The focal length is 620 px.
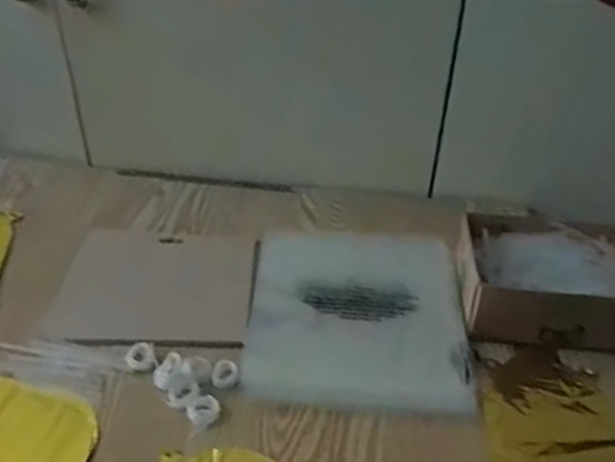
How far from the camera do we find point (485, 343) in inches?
24.49

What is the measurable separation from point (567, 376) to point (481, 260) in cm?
13.7

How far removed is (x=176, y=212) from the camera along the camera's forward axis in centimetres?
77.6

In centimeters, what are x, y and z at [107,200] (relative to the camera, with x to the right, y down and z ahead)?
(-25.7, -3.9, 79.6)

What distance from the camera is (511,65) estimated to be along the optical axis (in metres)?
0.746

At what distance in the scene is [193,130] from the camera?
102.7 cm

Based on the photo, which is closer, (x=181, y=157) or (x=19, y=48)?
(x=181, y=157)

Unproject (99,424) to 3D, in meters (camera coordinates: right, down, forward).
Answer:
(-0.177, 0.165, 0.528)

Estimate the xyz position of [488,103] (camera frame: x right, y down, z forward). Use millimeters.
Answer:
(225, -158, 770)

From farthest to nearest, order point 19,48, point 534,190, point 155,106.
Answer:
point 19,48 > point 155,106 > point 534,190

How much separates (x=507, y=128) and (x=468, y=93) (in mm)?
74

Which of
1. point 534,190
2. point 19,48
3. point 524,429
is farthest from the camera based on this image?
point 19,48

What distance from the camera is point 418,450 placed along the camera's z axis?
1.696 ft

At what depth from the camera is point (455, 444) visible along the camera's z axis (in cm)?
51.8

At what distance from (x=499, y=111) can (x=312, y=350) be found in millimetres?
399

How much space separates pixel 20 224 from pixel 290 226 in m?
0.327

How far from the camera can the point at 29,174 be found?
829 mm

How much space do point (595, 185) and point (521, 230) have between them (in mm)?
205

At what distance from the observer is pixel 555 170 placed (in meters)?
0.813

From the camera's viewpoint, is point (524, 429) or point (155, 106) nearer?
point (524, 429)

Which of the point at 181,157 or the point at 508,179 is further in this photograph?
the point at 181,157

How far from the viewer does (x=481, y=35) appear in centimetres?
71.9

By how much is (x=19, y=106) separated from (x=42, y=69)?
0.088m
